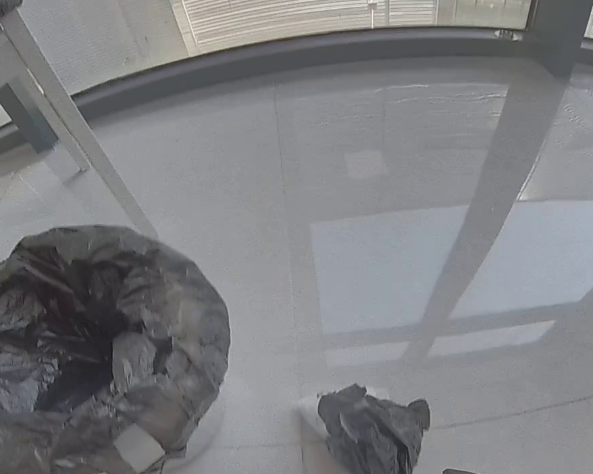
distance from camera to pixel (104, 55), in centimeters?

Approximately 87.8 centimeters

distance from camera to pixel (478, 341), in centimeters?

Approximately 42.1 centimeters

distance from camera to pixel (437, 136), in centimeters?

Approximately 68.3 centimeters

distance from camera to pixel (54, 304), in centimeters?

Approximately 29.7 centimeters

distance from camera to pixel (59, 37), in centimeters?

Approximately 80.9 centimeters

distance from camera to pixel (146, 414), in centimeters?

Approximately 18.8 centimeters

